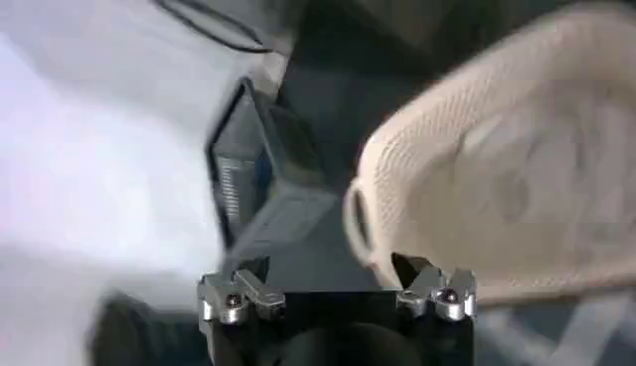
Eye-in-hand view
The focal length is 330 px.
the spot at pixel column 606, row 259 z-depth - 14.0 inches
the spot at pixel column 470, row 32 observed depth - 20.2 inches
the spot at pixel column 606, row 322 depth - 14.3 inches
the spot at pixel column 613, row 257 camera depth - 13.9 inches
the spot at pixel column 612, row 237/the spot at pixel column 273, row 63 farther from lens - the spot at pixel column 273, row 63
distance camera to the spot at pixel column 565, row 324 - 15.3 inches
